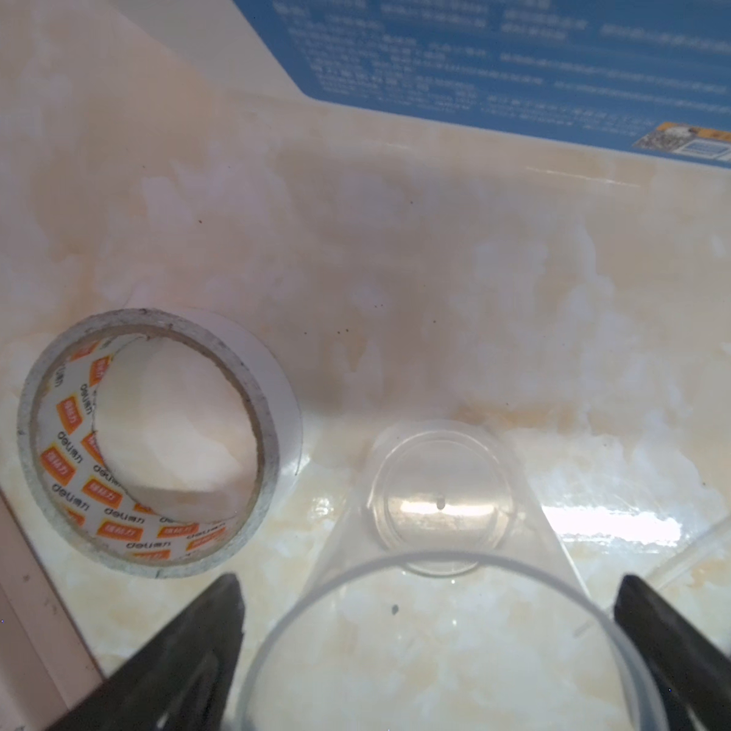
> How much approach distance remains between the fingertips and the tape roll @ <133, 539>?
Estimated 4.8 centimetres.
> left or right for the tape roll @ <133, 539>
Left.
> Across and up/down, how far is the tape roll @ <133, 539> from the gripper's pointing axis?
Move 10.7 centimetres to the left and 3.5 centimetres down.
